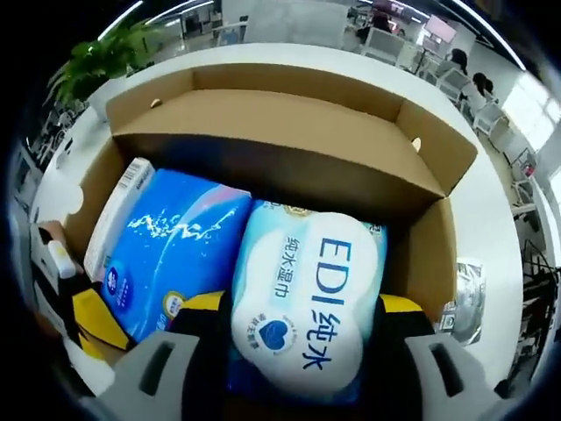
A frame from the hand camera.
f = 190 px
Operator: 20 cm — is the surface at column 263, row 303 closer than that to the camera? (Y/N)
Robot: Y
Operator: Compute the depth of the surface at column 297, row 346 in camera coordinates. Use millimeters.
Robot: 73
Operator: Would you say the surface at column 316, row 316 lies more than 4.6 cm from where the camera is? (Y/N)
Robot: Y
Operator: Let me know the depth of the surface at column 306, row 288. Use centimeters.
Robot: 8.6
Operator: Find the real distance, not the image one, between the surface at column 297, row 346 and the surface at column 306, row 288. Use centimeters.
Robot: 3.1
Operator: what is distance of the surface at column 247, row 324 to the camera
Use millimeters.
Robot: 80
